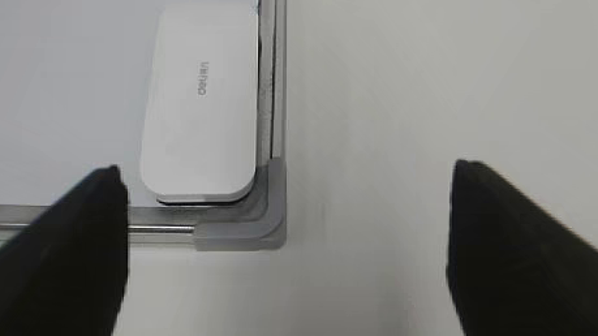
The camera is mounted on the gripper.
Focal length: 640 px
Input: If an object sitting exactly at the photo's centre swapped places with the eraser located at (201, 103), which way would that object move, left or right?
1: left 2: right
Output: 1
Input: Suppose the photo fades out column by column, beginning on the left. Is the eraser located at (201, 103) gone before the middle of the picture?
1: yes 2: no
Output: 1
